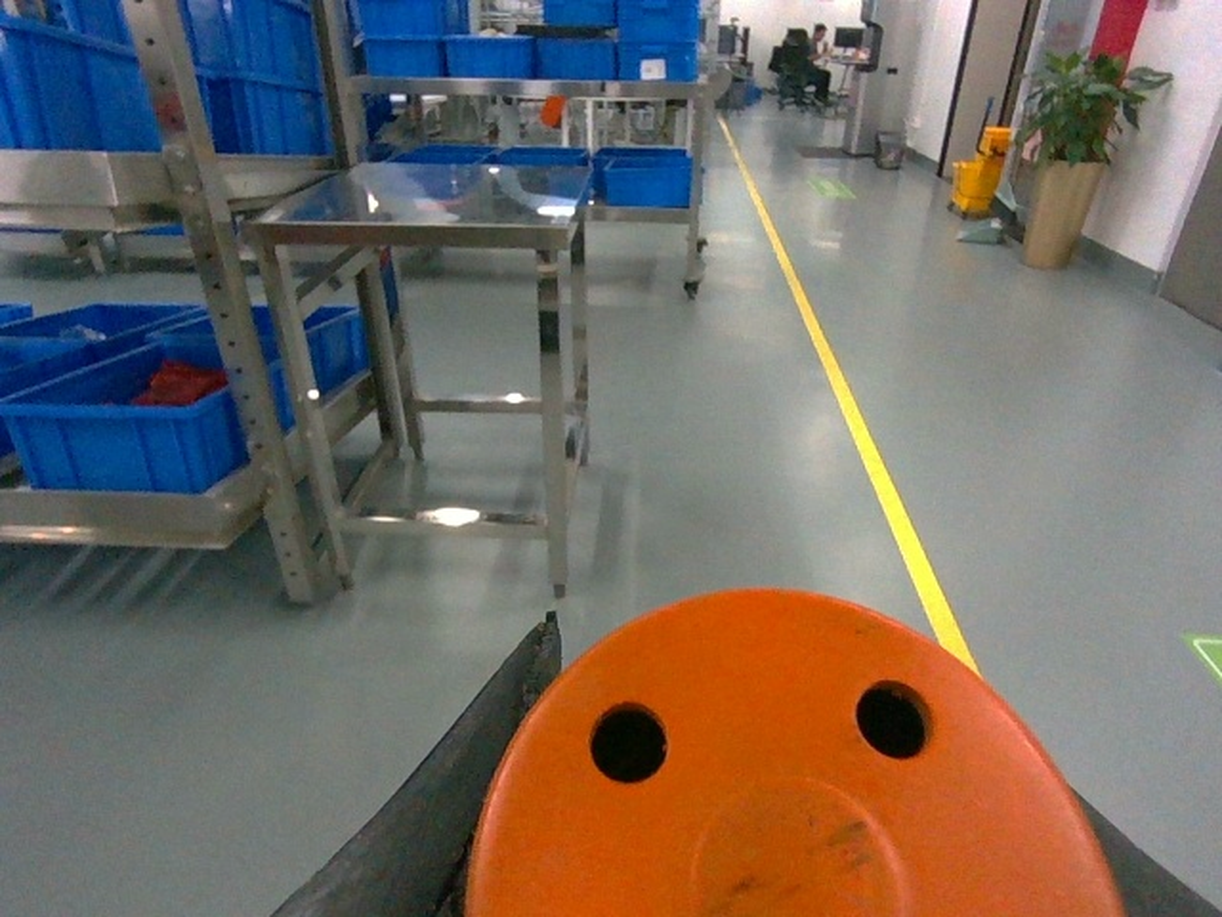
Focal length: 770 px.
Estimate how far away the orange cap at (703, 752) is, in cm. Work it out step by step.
True span: about 5.3 cm
Edge pixels: (506, 752), (1045, 752)
Span in the image = 1045 - 506 = 539 px
Depth = focal length * true span / span in the image = 770 * 5.3 / 539 = 7.6 cm
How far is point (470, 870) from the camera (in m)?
0.070
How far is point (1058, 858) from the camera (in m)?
0.067
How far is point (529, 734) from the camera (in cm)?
7.4
